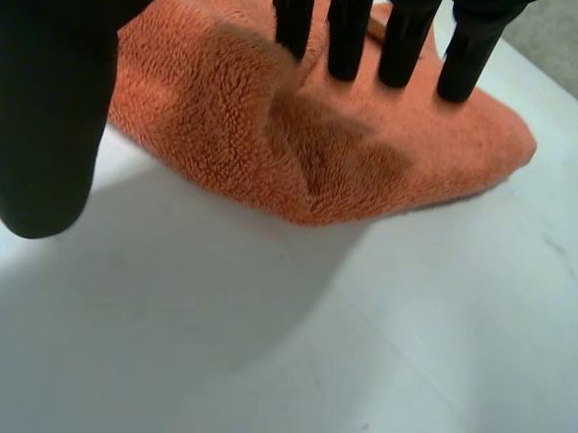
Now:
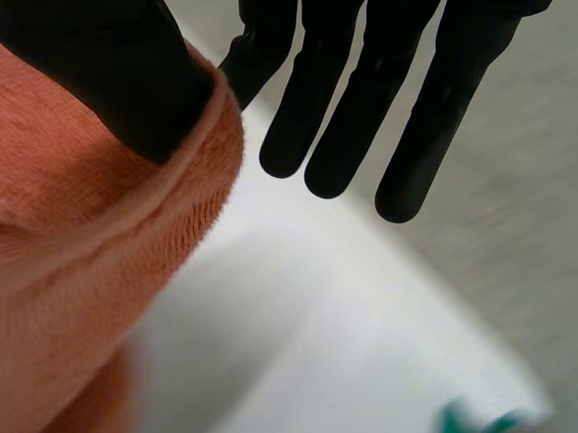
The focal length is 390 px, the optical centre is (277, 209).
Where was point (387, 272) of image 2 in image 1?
[558, 98]
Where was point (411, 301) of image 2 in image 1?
out of view
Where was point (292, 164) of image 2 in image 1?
moved
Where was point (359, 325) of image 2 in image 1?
[549, 135]
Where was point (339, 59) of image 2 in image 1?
moved
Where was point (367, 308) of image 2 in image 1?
[551, 123]
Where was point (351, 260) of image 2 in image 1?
[521, 82]
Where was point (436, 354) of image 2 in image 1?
out of view
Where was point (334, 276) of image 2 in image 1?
[511, 91]
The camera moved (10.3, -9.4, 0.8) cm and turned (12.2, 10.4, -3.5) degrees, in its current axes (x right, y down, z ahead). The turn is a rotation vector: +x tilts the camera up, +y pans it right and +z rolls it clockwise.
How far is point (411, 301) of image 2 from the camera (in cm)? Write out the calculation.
In image 1: out of view, so can't triangulate
Estimated depth ≈ 50.4 cm
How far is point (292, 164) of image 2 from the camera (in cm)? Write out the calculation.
In image 1: it moved, so can't triangulate
Estimated depth ≈ 13.7 cm
